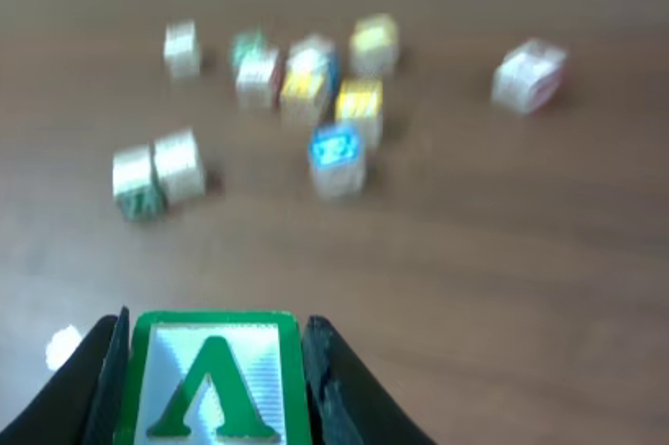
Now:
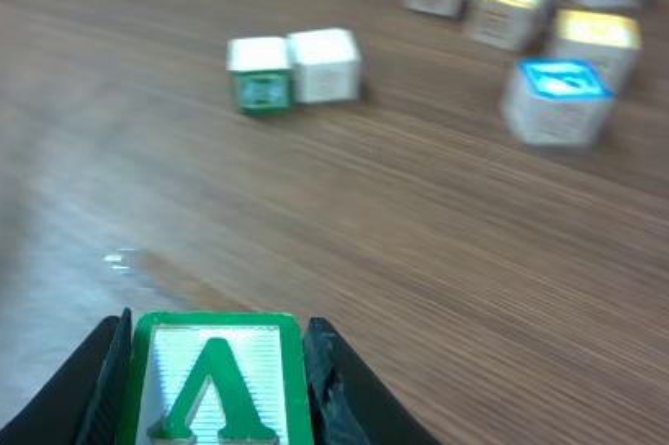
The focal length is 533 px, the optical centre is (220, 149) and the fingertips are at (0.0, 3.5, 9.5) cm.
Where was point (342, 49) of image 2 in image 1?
[191, 151]
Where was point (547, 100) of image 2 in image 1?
[322, 170]
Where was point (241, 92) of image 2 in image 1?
[123, 206]
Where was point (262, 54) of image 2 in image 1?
[136, 167]
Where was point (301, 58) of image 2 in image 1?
[163, 164]
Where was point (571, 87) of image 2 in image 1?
[337, 156]
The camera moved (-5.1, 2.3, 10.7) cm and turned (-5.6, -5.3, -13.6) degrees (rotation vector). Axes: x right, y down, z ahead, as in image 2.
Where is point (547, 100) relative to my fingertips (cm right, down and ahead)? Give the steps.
Same point in image 1: (322, 170)
Lens distortion: small
With the camera's turn undone = (322, 170) rotated by (5.6, 5.3, 13.6) degrees = (372, 148)
Shift in x = 372 - 547 = -175 px
Pixels from centre = 372 - 220 = 152 px
Depth = (focal length * move right - pixels from centre * move ahead) / shift = (533 * (-5.1) - 152 * 10.7) / (-175) = (-2718.3 - 1626.4) / (-175) = -4344.7 / (-175) = 24.8 cm
Right of the camera = (x - centre x) * depth / focal length = (547 - 220) * 24.8 / 533 = 15.2 cm
Down from the camera = (y - centre y) * depth / focal length = (100 - 149) * 24.8 / 533 = -2.3 cm
Offset = (right, down, depth) - fingertips = (15.2, -2.3, 24.8) - (0.0, 3.5, 9.5) = (15.2, -5.8, 15.3) cm
Would closing now pinch that exact spot? no
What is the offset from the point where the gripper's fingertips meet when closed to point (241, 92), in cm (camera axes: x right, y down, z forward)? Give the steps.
Same point in image 1: (123, 206)
Lens distortion: small
With the camera's turn undone = (123, 206) rotated by (5.6, 5.3, 13.6) degrees = (169, 136)
Shift in x = 169 - 241 = -72 px
Pixels from centre = 169 - 220 = -51 px
Depth = (focal length * move right - pixels from centre * move ahead) / shift = (533 * (-5.1) - (-51) * 10.7) / (-72) = (-2718.3 - (-545.7)) / (-72) = -2172.6 / (-72) = 30.2 cm
Right of the camera = (x - centre x) * depth / focal length = (241 - 220) * 30.2 / 533 = 1.2 cm
Down from the camera = (y - centre y) * depth / focal length = (92 - 149) * 30.2 / 533 = -3.2 cm
Offset = (right, down, depth) - fingertips = (1.2, -3.2, 30.2) - (0.0, 3.5, 9.5) = (1.2, -6.7, 20.7) cm
Would closing now pinch that exact spot? no
